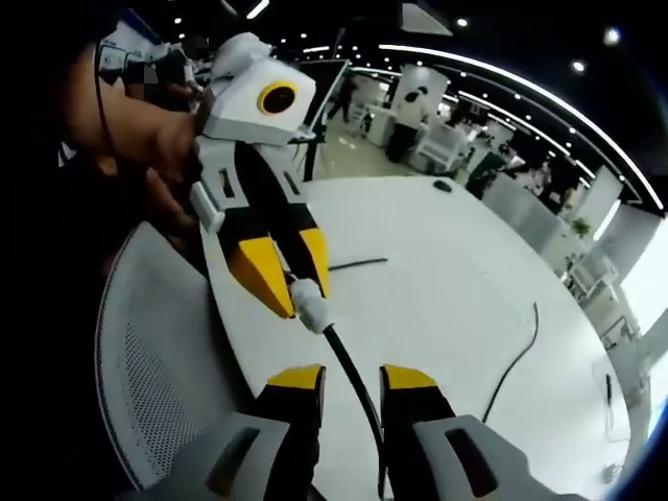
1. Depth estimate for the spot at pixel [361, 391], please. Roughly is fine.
10 cm
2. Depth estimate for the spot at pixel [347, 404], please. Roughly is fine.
25 cm
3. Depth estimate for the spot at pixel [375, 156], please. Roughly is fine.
337 cm
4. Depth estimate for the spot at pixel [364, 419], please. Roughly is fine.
24 cm
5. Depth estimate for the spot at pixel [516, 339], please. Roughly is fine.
38 cm
